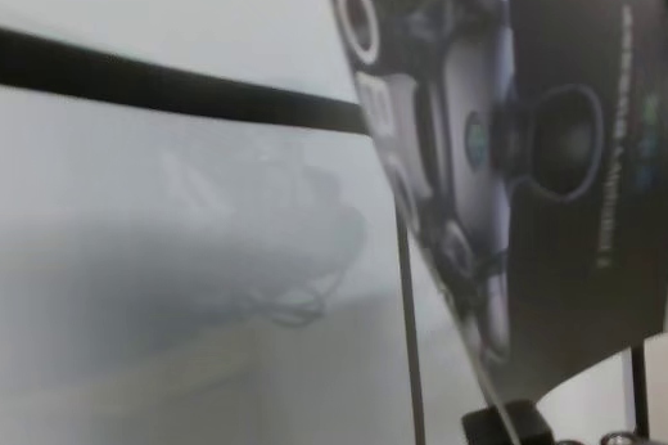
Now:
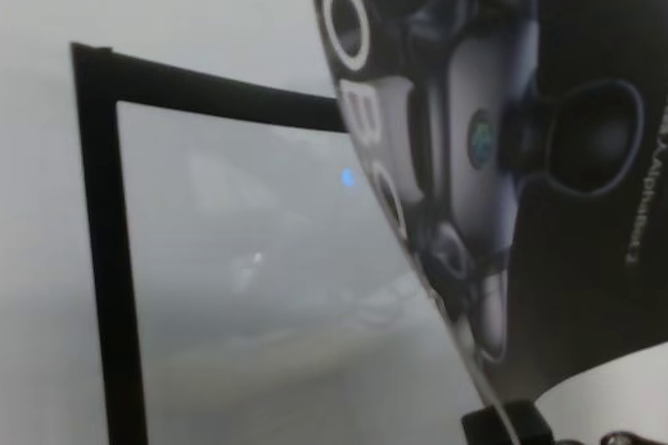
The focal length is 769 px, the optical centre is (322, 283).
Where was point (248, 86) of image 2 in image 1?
[118, 61]
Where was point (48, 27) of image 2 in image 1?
out of view
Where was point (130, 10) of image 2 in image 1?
out of view
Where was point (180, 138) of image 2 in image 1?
[21, 126]
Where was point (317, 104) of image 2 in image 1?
[211, 86]
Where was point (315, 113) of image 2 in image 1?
[208, 98]
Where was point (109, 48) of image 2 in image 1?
out of view
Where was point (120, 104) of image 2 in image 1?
out of view
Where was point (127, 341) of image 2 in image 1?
out of view
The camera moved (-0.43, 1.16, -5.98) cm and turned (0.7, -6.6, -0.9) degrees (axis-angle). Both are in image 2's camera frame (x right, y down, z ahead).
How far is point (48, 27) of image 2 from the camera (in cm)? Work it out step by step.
Same point in image 1: out of view, so can't triangulate
Estimated depth ≈ 23.2 cm
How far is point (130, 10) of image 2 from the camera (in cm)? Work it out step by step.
Same point in image 1: out of view, so can't triangulate
Estimated depth ≈ 25.7 cm
